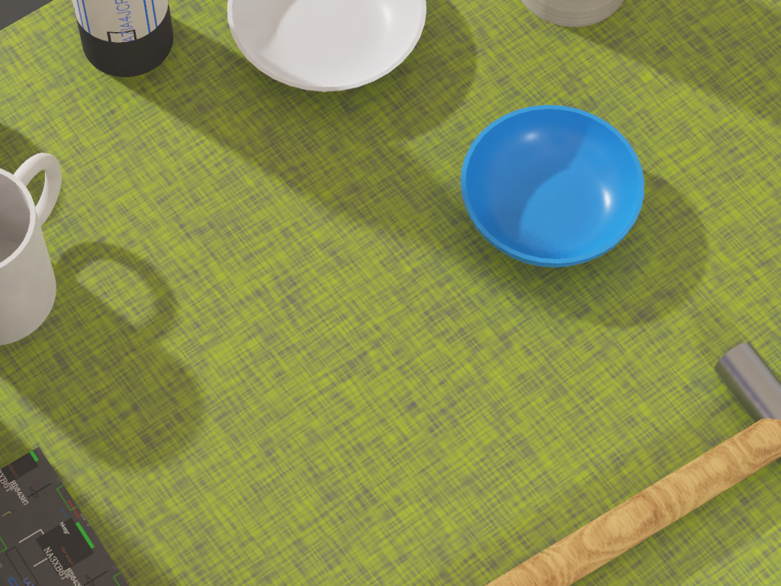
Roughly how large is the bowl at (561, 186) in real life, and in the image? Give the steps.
True span ≈ 11.2 cm
Edge pixels: (461, 186), (644, 186)
Span in the image = 644 - 461 = 183 px
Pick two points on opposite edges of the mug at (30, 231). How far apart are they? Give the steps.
True span ≈ 10.9 cm
Edge pixels: (30, 157), (30, 333)
Span in the image = 333 - 157 = 176 px
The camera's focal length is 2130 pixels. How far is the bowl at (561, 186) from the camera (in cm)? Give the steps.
Depth = focal length × true span / span in the image = 2130 × 11.2 / 183 = 130.4 cm
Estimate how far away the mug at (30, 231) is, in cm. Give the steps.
Depth = focal length × true span / span in the image = 2130 × 10.9 / 176 = 131.9 cm
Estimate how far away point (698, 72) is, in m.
1.387
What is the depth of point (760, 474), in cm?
125.6
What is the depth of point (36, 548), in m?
1.217
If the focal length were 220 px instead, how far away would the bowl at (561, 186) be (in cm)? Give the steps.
Depth = focal length × true span / span in the image = 220 × 11.2 / 183 = 13.5 cm
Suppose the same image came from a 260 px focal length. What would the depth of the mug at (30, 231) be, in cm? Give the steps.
Depth = focal length × true span / span in the image = 260 × 10.9 / 176 = 16.1 cm
